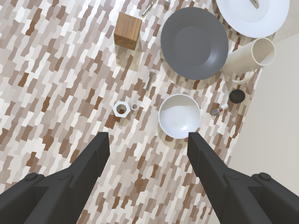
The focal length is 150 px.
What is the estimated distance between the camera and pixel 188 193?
42.4 cm

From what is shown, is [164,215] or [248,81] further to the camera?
[248,81]

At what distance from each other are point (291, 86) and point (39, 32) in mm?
920

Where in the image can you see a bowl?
(179, 115)

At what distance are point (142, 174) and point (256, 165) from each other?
0.552 m

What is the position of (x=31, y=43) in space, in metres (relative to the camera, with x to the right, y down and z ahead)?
(-0.275, -0.160, 0.354)

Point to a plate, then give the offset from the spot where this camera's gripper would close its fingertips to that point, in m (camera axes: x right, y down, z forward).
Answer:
(194,43), offset (0.126, -0.219, 0.295)

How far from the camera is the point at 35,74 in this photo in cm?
35.6

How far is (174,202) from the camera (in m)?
0.417

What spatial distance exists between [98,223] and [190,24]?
0.575 metres

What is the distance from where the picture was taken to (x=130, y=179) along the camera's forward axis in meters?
0.395

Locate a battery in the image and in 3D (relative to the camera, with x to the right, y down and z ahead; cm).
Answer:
[219,109], at (19.6, -0.6, 42.7)

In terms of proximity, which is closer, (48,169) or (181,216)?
(48,169)

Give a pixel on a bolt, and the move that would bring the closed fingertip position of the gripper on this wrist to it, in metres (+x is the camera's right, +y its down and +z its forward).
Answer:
[151, 78], offset (0.005, -0.114, 0.263)

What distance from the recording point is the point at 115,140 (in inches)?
15.30

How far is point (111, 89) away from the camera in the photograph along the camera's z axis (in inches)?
15.25

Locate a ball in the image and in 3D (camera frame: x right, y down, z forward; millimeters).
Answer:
[237, 96], at (238, -42, 413)

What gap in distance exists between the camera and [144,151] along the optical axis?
0.402m

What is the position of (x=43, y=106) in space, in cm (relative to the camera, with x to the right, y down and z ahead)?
(-24.9, -1.2, 35.9)

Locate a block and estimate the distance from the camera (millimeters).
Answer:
(127,31), 342 millimeters

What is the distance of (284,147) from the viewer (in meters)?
0.586

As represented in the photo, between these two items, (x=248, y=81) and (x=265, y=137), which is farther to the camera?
(x=265, y=137)

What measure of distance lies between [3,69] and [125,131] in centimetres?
31.1
